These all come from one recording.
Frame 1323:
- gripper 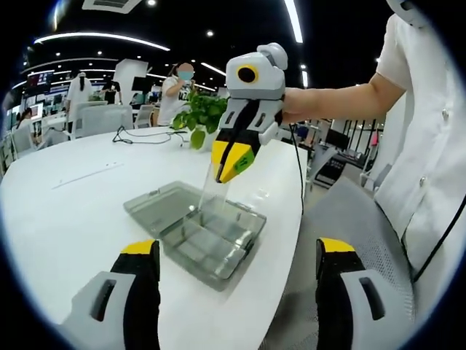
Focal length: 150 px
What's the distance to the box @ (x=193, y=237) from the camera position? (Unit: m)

0.254m

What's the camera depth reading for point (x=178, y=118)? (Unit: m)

0.648m

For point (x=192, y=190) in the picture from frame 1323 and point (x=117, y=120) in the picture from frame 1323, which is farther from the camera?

point (x=117, y=120) in the picture from frame 1323

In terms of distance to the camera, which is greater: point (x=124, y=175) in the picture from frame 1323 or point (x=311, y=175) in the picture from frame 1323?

point (x=311, y=175) in the picture from frame 1323

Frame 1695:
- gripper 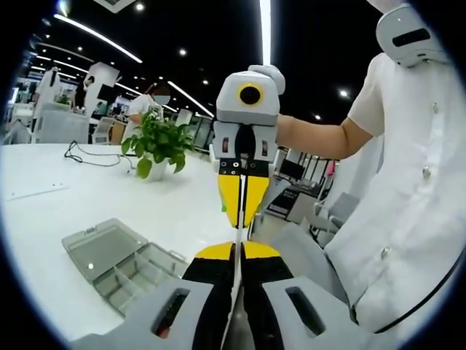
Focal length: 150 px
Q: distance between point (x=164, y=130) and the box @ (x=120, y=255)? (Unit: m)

0.544m

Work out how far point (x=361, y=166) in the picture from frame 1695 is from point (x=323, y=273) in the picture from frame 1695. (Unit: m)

2.394m

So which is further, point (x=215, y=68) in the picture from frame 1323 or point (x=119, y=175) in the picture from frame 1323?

point (x=215, y=68) in the picture from frame 1323

